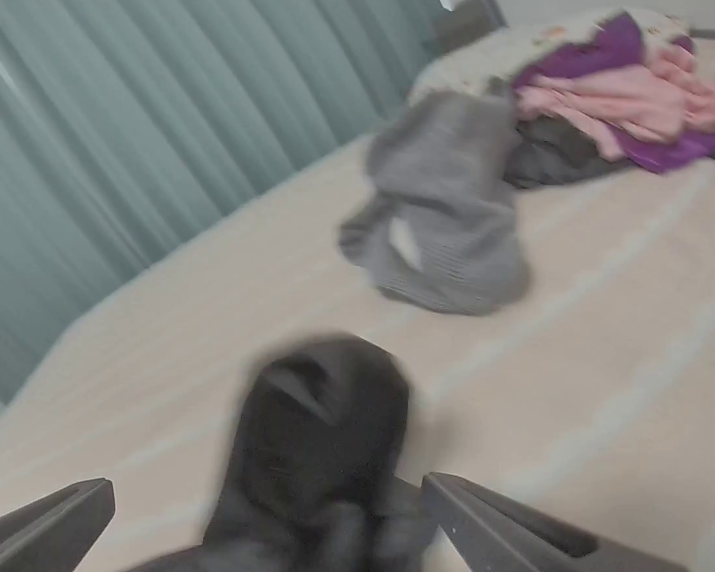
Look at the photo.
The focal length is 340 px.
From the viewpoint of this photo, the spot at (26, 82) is 34 in away.
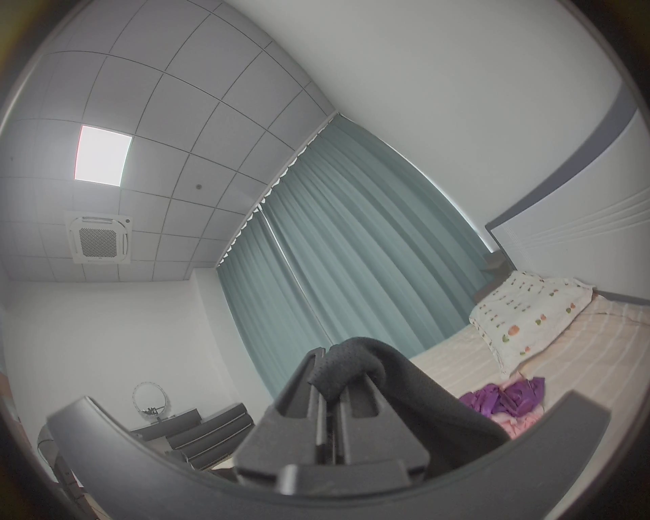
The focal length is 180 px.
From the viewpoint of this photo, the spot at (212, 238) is 98 in away.
